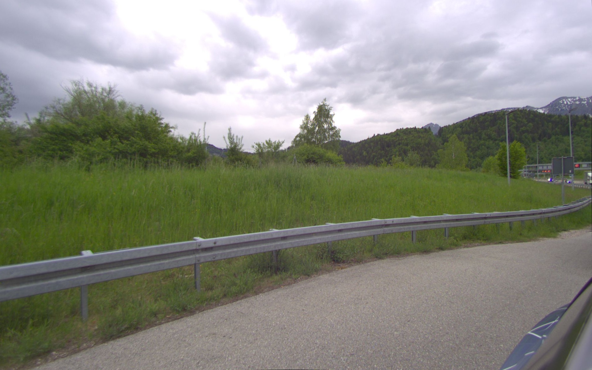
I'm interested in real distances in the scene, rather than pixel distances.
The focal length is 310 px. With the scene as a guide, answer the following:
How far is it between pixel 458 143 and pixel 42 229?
214 ft

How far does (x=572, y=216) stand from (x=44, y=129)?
2097 centimetres

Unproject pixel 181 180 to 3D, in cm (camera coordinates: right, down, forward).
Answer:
(-276, -2, 765)

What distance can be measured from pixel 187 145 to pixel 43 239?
10.9 metres

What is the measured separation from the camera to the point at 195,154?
49.0 ft

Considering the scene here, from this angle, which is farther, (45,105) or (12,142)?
(45,105)

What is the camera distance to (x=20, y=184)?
6.02 m

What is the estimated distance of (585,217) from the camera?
12878 mm

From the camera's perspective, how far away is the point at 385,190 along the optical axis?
1248 centimetres

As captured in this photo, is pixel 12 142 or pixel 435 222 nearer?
pixel 435 222

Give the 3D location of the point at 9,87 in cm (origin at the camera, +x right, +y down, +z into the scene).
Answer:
(-1135, -363, 1229)

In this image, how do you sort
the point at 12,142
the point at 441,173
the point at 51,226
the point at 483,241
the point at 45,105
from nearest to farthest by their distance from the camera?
the point at 51,226 → the point at 483,241 → the point at 12,142 → the point at 45,105 → the point at 441,173

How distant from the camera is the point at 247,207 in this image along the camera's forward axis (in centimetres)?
780

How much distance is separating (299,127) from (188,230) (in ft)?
134

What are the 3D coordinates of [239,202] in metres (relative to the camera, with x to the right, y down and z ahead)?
(-1.42, 0.55, 8.29)

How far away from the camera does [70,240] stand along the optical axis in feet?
16.6

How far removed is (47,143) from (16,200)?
6.45 m

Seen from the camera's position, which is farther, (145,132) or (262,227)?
(145,132)

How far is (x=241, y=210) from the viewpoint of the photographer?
23.4ft

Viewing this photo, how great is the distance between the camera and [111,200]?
20.7 ft

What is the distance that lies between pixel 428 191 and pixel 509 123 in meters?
16.3

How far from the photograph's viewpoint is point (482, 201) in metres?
14.1

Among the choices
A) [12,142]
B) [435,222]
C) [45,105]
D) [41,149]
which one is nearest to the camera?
[435,222]
